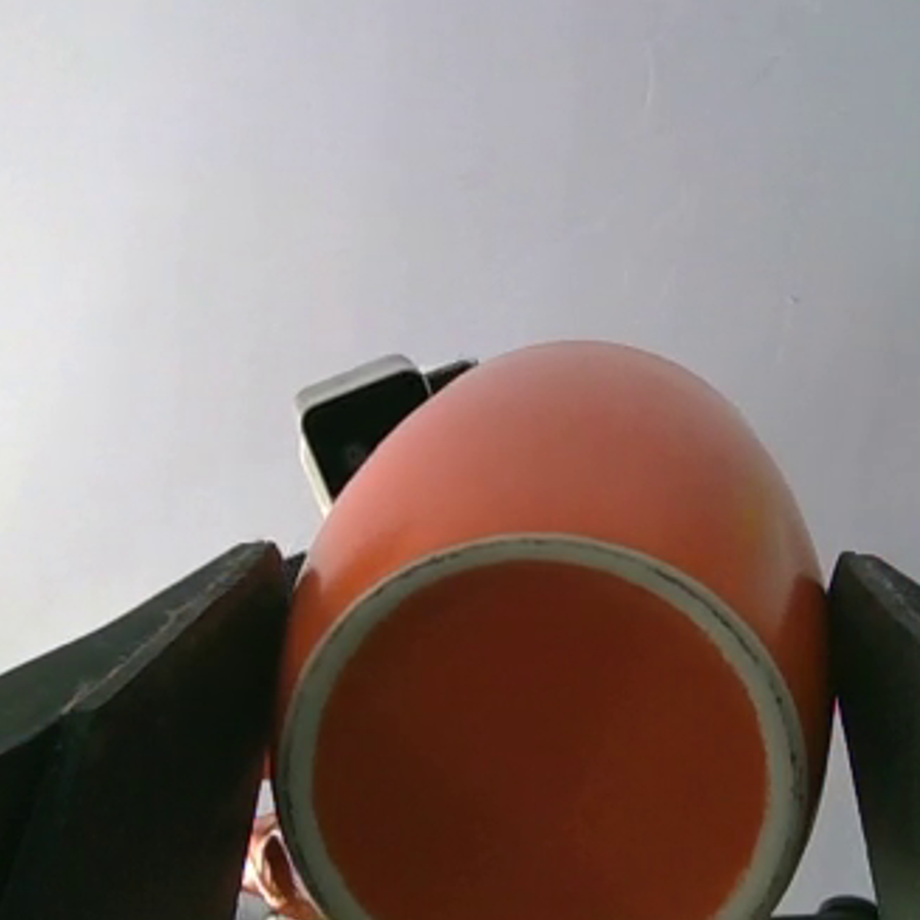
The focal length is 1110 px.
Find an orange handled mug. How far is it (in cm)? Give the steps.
Position in the image: (558, 682)
Edge pixels: (282, 683), (825, 683)
Size in the image = 825 - 282 = 543 px
True size ≈ 5.6 cm
Depth = focal length × true size / size in the image = 1110 × 5.6 / 543 = 11.4 cm
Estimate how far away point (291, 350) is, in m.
0.810
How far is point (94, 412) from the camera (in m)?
0.836
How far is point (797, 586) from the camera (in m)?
0.121
